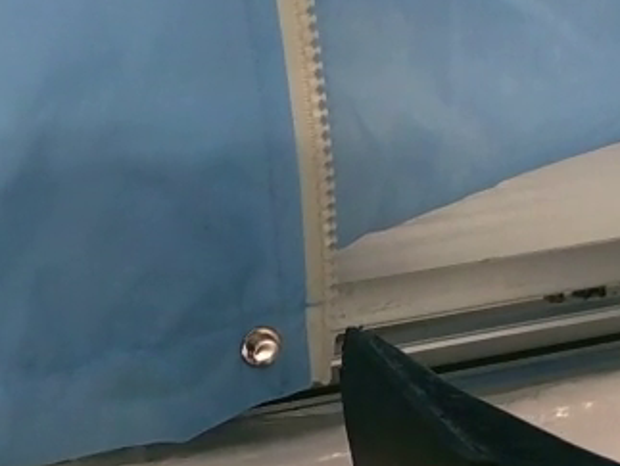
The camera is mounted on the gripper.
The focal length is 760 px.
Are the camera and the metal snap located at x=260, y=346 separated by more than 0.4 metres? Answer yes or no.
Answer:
No
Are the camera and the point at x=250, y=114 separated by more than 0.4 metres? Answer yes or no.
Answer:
No
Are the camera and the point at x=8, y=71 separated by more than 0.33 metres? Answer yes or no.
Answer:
No
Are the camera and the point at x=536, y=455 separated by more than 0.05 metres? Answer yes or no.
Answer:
Yes
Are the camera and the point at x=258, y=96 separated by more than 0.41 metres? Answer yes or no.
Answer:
No
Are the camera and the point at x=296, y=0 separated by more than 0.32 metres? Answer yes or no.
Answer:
No
